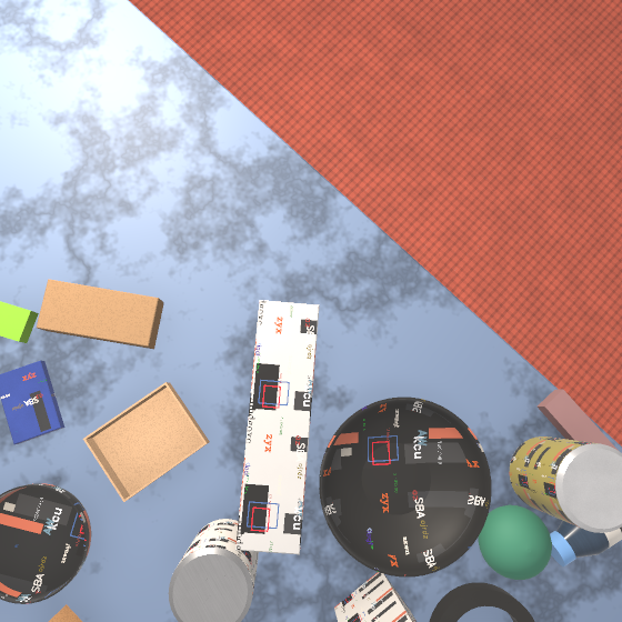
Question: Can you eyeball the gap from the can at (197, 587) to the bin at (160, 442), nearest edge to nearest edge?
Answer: ~65 millimeters

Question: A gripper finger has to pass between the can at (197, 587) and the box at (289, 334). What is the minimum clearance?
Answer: ~10 millimeters

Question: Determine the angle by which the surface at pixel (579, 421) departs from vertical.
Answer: ~90°

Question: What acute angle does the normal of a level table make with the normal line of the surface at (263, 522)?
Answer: ~0°

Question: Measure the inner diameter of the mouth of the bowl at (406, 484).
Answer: ~160 millimeters

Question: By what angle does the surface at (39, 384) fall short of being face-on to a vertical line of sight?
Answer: ~1°

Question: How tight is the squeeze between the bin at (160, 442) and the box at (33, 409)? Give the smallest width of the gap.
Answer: ~27 millimeters

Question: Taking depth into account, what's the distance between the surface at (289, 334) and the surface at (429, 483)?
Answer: ~246 millimeters

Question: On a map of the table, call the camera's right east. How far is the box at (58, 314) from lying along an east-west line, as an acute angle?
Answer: ~9°

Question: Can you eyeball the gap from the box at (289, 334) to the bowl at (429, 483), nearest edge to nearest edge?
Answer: ~18 millimeters

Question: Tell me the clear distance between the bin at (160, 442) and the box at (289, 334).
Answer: ~44 millimeters

